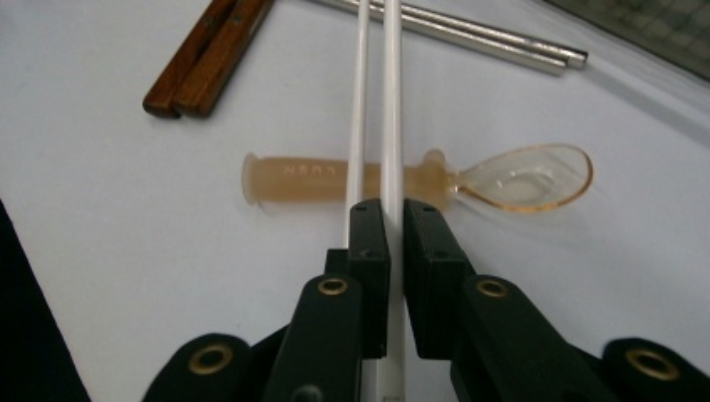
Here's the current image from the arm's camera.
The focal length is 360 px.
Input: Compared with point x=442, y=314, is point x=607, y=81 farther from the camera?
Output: Yes
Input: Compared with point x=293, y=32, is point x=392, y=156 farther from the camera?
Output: No
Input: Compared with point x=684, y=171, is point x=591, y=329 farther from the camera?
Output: No
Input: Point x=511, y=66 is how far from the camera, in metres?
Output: Somewhere near 0.175 m.
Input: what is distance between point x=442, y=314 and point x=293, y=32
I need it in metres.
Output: The distance is about 0.178 m.
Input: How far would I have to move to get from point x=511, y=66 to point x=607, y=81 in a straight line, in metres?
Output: About 0.042 m apart.
